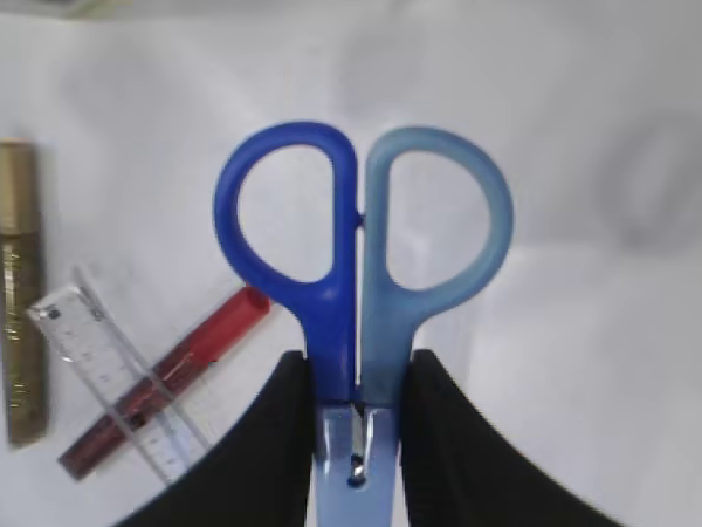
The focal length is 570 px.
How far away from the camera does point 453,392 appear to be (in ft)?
0.322

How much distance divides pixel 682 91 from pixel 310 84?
99 millimetres

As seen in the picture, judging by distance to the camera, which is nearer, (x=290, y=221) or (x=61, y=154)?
(x=290, y=221)

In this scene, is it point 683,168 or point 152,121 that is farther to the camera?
point 152,121

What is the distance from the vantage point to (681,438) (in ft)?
0.547

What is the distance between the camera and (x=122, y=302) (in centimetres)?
22.4

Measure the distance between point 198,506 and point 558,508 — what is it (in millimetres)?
42

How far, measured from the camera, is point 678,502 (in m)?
0.173

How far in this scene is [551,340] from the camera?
17.1 centimetres

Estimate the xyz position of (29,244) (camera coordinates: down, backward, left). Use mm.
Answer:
(-8, -223, 123)

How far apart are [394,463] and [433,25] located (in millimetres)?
112

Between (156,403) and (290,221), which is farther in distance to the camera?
(156,403)

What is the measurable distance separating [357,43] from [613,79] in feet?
0.226

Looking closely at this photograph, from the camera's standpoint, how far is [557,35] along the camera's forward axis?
0.476 feet

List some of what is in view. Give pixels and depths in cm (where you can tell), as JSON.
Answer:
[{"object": "red glue tube", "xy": [176, 371], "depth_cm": 21.0}, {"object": "gold glue tube", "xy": [20, 293], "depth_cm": 22.7}, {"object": "clear ruler", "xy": [116, 364]}]

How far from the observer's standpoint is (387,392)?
114mm

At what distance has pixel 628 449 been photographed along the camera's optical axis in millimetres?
173

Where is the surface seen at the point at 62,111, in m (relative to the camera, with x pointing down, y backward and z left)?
(-0.054, -0.205, 0.102)
